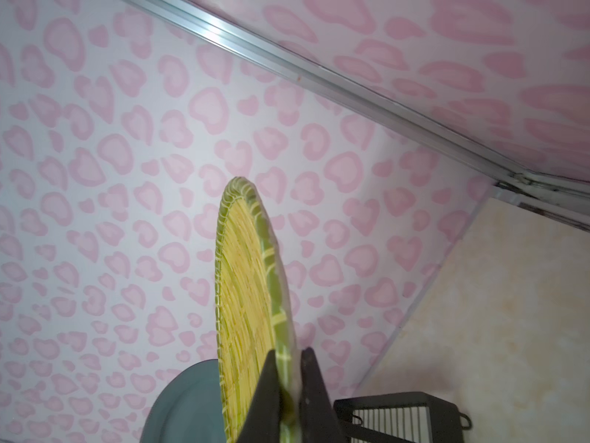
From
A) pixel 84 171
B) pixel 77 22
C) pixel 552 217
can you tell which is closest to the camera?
pixel 552 217

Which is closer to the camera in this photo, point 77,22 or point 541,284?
point 541,284

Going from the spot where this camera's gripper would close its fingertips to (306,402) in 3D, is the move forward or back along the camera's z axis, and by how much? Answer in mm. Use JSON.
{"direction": "back", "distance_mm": 30}

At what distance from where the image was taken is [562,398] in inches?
10.38

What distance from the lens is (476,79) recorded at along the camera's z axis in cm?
23.0

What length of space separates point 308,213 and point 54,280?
62.1 cm

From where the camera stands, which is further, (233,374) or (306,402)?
(233,374)

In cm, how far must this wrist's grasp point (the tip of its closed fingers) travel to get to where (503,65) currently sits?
25.1

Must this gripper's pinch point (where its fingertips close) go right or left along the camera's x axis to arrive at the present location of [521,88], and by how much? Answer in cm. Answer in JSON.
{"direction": "right", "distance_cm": 19.3}

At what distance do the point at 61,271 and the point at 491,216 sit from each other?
0.893m

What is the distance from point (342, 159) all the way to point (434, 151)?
157mm

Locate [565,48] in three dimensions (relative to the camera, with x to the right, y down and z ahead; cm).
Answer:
(16.1, -9.6, 15.3)

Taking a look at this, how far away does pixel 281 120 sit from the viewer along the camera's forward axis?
1.443ft

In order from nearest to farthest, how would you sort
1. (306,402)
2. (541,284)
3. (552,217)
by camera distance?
(306,402), (541,284), (552,217)

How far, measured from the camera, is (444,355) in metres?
0.410

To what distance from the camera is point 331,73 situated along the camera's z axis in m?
0.384

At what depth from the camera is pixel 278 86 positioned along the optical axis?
0.421 m

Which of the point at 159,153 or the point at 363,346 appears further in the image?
the point at 363,346

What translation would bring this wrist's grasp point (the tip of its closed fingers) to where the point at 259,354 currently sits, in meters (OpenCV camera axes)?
(-0.015, 0.016, 0.039)

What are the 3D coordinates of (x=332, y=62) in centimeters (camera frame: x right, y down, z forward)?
(5.2, -20.9, 35.1)

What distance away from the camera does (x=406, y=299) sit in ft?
1.793

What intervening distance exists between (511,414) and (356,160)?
0.383m

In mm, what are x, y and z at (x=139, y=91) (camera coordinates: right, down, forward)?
(-275, -215, 431)

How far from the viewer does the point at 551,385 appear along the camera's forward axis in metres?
0.275

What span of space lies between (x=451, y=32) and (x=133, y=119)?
49.0 cm

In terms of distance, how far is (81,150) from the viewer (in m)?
0.472

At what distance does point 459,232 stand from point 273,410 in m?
0.542
